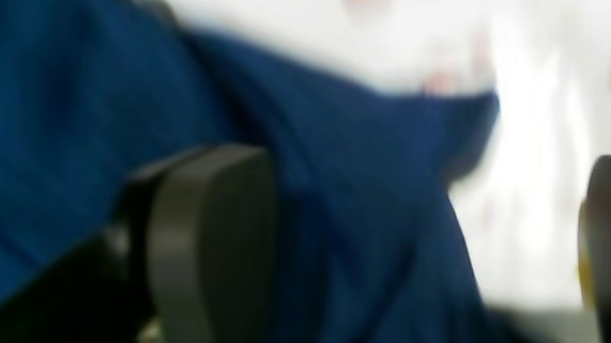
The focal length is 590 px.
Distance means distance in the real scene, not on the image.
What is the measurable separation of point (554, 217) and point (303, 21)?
8.1 cm

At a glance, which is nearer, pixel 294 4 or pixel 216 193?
pixel 216 193

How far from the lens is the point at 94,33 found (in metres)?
0.149

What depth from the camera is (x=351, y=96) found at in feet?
0.466

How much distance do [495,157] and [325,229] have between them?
0.047 metres

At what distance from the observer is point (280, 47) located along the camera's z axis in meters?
0.161

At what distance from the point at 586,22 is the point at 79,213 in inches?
4.90

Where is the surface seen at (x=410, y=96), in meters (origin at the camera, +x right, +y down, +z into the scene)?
(0.026, -0.018, 0.146)

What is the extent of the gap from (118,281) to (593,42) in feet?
0.382

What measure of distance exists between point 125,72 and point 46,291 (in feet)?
0.242

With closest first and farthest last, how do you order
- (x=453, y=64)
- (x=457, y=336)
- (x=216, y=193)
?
(x=216, y=193) < (x=457, y=336) < (x=453, y=64)

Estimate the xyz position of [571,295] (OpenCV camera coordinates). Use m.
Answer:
(0.064, 0.029, 0.129)

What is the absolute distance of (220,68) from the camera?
0.472 ft

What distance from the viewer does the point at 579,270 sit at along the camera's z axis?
13.1cm

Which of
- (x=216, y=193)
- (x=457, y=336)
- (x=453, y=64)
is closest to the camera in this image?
(x=216, y=193)

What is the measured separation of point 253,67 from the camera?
14.6 cm

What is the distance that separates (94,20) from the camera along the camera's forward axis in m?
0.150

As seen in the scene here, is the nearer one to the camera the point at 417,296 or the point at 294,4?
the point at 417,296

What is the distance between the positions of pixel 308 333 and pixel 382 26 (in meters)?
0.079

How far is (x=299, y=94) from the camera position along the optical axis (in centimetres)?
13.9

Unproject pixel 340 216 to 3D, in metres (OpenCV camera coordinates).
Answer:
(0.008, 0.010, 0.127)

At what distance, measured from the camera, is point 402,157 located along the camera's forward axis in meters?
0.128
